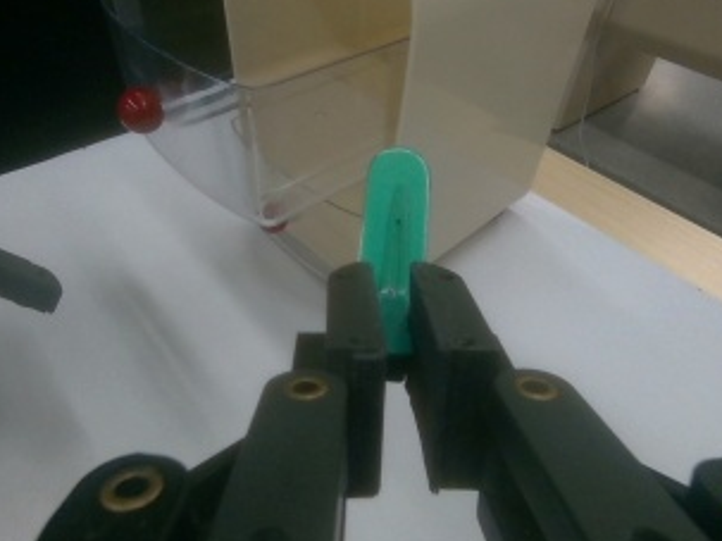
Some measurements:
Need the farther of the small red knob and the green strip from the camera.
The small red knob.
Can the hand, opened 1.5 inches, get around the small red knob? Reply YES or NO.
YES.
